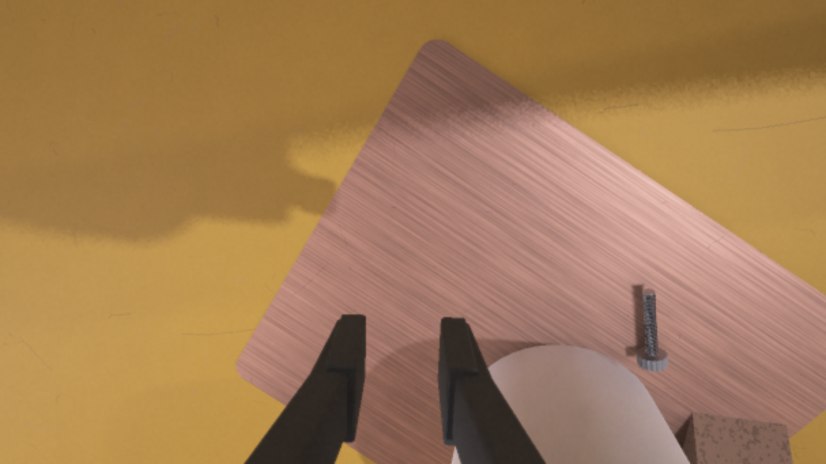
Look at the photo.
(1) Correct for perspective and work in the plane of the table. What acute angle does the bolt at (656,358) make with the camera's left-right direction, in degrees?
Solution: 80°
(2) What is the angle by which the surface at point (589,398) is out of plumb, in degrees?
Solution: 4°
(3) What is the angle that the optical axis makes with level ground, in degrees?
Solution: 68°
